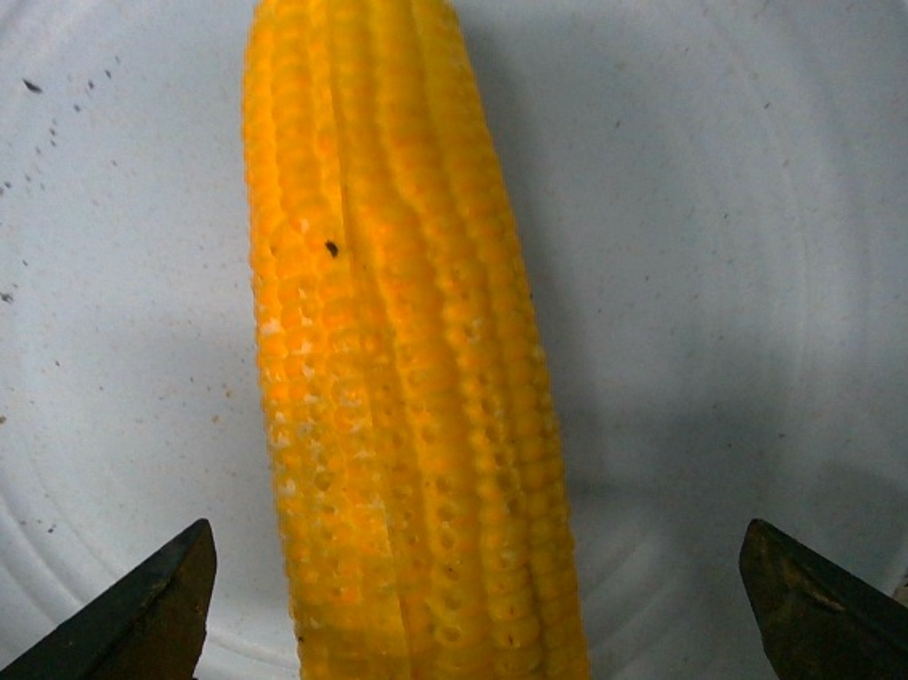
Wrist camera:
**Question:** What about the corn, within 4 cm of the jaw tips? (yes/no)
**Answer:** Yes.

